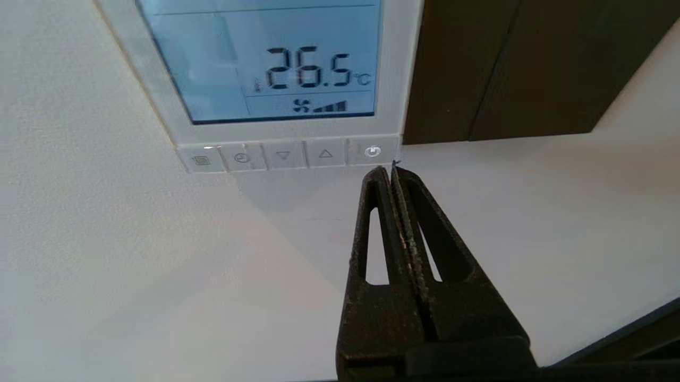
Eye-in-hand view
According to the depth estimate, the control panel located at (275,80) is 10.2cm from the camera.
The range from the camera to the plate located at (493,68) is 11.0cm.
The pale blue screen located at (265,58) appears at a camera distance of 9.6cm.
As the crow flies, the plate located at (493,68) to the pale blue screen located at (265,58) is 7.2cm.
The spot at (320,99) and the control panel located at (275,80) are 1.5cm apart.
